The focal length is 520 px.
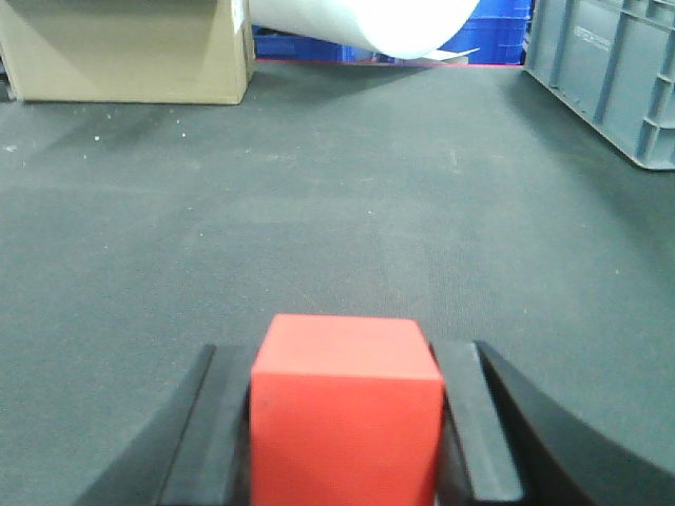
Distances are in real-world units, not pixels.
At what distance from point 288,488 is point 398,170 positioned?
2.296 ft

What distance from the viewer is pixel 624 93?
2.595 ft

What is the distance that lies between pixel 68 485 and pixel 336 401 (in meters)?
0.352

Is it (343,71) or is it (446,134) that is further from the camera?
(343,71)

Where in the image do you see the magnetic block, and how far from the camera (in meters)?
(347, 405), 0.088 meters

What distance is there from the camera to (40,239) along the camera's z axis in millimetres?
619

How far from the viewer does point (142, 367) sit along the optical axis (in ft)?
1.461

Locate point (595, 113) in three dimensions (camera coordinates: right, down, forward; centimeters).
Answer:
(41.7, -19.9, 85.2)

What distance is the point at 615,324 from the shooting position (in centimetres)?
48.4

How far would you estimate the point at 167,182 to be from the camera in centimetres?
74.1

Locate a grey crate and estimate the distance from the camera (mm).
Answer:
(612, 74), 818 mm

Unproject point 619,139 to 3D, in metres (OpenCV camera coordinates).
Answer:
(0.430, -0.147, 0.803)

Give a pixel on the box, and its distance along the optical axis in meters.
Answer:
[128,54], 0.972 meters

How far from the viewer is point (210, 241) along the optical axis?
2.002ft

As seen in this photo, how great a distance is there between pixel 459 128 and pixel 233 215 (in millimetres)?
448

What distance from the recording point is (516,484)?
0.242 ft

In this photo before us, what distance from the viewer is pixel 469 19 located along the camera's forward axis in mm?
1361

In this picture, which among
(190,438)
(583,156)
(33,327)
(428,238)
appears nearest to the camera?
(190,438)

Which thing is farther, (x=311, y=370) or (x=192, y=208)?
(x=192, y=208)

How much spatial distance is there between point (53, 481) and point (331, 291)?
0.906ft
